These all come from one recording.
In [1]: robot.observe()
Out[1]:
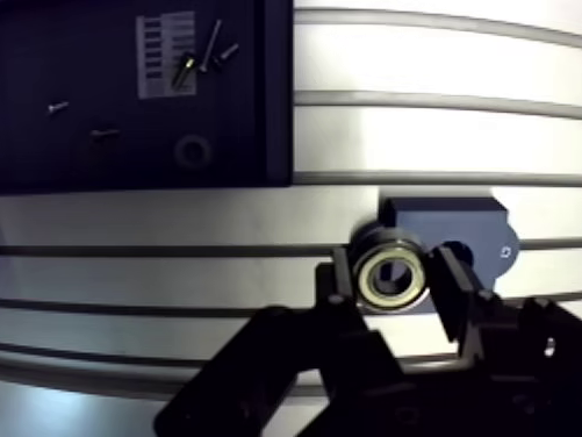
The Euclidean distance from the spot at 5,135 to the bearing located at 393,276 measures 26.3 cm.
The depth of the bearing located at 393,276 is 18.7 cm.
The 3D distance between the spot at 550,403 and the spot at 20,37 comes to 32.1 cm.
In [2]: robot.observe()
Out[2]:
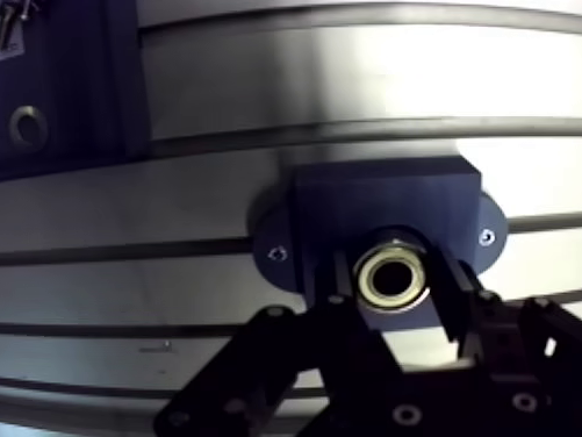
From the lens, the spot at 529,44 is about 16.5 cm away.
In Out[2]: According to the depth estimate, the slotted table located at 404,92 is 17.7 cm from the camera.
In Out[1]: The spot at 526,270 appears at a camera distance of 30.1 cm.
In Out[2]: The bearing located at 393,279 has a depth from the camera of 17.7 cm.
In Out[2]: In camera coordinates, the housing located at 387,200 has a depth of 17.2 cm.
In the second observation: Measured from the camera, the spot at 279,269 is 20.0 cm away.
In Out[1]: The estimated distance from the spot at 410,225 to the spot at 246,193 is 10.3 cm.
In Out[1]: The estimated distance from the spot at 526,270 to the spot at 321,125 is 19.0 cm.
